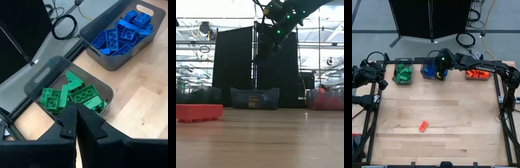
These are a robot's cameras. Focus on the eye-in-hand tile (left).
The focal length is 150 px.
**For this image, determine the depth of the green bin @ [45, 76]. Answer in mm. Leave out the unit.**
423

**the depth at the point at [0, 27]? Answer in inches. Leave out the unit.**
46

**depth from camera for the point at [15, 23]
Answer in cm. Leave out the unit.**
128

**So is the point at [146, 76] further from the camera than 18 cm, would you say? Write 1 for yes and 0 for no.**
1

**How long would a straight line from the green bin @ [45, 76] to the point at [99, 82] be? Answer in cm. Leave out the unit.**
16

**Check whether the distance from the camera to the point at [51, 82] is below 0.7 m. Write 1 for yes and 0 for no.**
1

